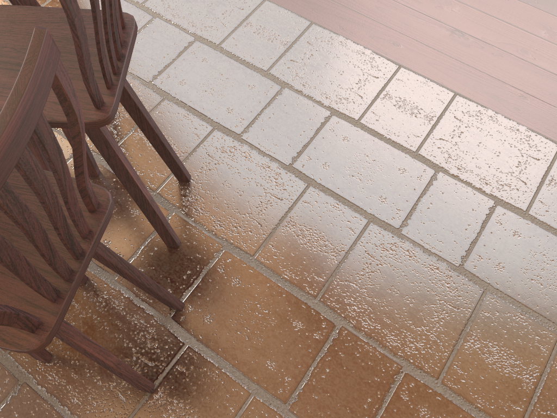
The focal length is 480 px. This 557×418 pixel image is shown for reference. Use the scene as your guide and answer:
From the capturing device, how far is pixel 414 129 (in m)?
2.21

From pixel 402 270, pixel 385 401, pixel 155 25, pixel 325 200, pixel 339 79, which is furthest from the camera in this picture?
pixel 155 25

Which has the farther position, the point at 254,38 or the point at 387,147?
the point at 254,38

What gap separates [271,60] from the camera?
7.86 ft

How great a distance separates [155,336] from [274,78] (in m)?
1.31

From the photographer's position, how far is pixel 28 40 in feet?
4.25

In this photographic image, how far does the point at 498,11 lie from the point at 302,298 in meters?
1.89

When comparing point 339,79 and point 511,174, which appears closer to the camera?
point 511,174

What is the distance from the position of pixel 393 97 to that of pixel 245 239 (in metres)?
1.00

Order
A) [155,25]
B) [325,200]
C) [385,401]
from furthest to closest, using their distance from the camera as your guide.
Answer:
1. [155,25]
2. [325,200]
3. [385,401]

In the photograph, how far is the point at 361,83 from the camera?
2.33 meters

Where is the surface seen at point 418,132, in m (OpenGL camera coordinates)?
(0.64, 0.35, -2.20)

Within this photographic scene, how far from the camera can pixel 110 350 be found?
1764 mm

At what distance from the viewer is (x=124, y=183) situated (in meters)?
1.56

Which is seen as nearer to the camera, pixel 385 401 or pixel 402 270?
pixel 385 401

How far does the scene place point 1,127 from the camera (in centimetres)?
60

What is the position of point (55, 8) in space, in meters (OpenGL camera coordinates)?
(-0.62, 0.56, -1.35)

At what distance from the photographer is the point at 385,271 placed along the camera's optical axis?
1.91m

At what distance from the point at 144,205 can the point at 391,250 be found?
3.21 ft

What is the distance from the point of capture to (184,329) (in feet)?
5.91

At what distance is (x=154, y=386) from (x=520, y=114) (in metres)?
1.97

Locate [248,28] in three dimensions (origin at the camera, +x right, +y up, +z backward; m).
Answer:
(-0.16, 0.93, -2.49)

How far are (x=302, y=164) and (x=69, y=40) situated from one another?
1.10 m
